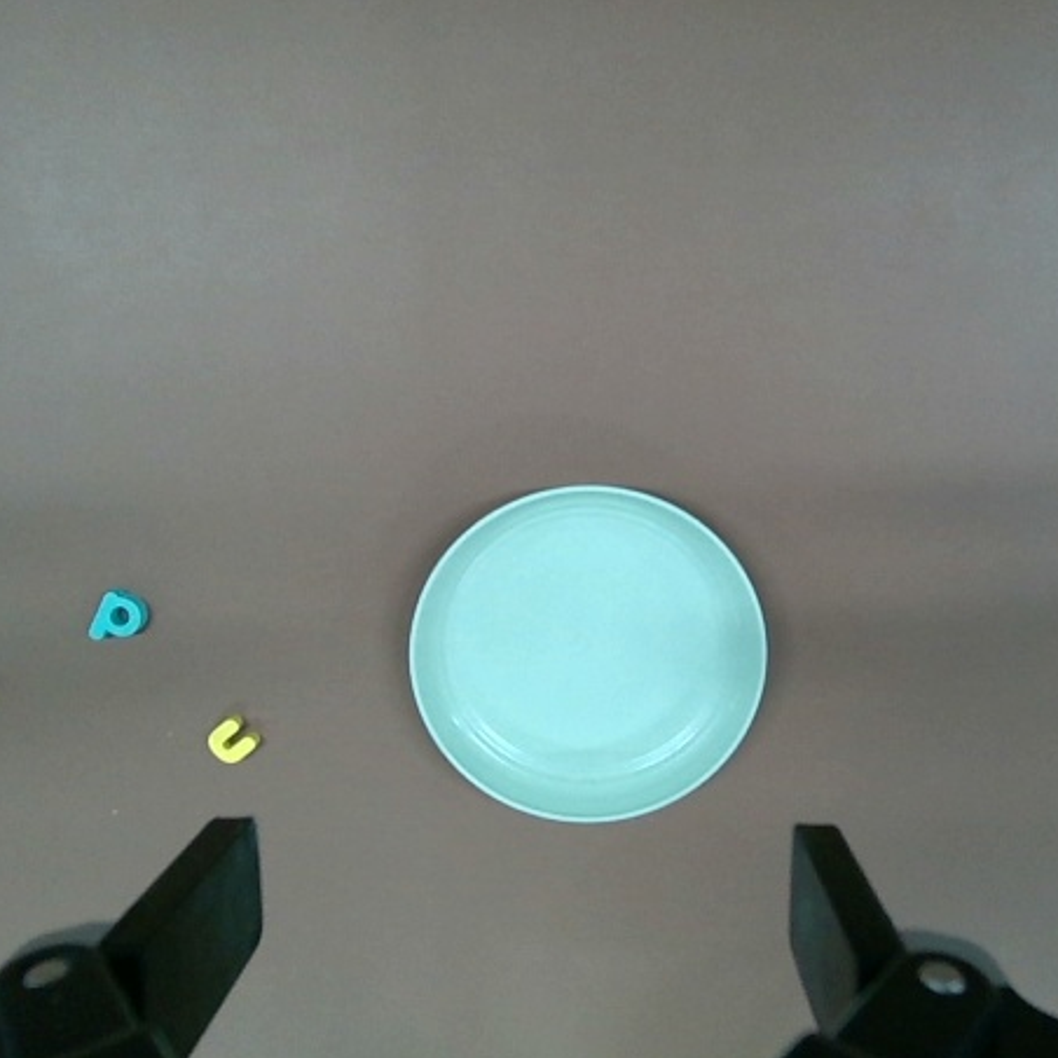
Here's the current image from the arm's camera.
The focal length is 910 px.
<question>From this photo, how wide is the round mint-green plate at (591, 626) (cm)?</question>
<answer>19.8 cm</answer>
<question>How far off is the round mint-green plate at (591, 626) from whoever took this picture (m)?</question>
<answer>0.520 m</answer>
